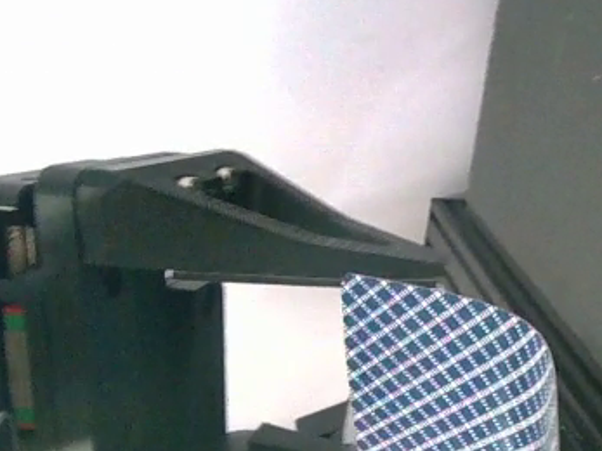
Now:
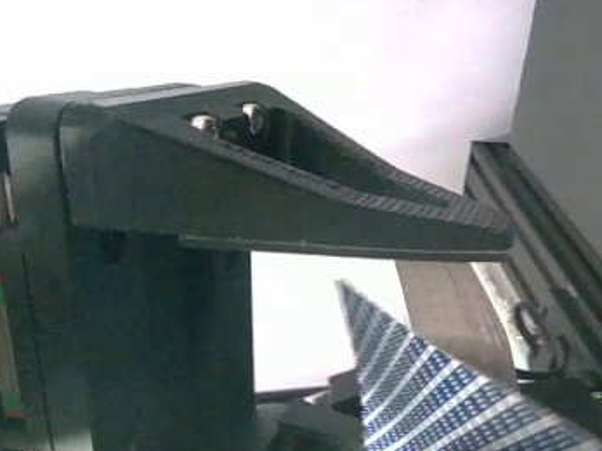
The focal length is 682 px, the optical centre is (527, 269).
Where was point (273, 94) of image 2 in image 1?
[243, 160]
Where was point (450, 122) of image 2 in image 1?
[412, 181]
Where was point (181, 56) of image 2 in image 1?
[153, 122]
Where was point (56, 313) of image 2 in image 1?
[70, 342]
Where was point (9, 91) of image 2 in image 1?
out of view
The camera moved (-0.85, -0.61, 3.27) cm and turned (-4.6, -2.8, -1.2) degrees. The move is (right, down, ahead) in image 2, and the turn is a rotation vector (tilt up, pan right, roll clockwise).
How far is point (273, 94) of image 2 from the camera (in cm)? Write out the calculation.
Same point in image 1: (243, 160)
Lens distortion: small
Corrected for the turn = (243, 160) rotated by (4.6, 2.8, 1.2) degrees = (280, 100)
Disparity in x = 280 - 273 = 7 px, too small to triangulate
Depth ≈ 16.0 cm
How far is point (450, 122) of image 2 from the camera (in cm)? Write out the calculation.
Same point in image 1: (412, 181)
Lens distortion: small
Corrected for the turn = (412, 181) rotated by (4.6, 2.8, 1.2) degrees = (447, 123)
Disparity in x = 447 - 450 = -3 px, too small to triangulate
Depth ≈ 60.0 cm
